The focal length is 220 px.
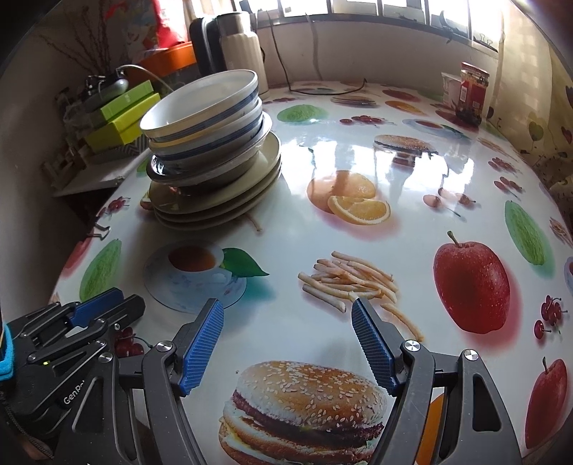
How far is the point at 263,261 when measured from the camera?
0.16 metres

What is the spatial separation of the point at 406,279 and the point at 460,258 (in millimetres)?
57

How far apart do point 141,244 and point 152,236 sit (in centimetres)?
1.6

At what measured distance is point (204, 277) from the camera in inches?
6.41

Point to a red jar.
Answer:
(473, 93)

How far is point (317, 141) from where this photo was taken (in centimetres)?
26.2

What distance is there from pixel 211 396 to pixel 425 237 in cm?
19.4

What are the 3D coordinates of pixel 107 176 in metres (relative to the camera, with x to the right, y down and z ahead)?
(-0.408, -0.152, 0.361)

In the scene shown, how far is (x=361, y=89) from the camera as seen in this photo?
1.383 ft

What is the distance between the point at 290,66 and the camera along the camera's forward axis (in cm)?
50.2

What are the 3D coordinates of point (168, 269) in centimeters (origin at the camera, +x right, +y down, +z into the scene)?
(-10.4, 2.4, 17.3)

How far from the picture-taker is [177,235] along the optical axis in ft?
0.64

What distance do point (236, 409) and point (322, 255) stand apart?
12.1cm

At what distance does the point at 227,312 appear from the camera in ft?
0.47

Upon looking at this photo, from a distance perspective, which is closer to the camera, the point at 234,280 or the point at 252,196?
the point at 234,280

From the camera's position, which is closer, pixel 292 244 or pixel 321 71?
pixel 292 244

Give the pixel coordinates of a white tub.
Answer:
(449,89)

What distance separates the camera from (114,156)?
404mm
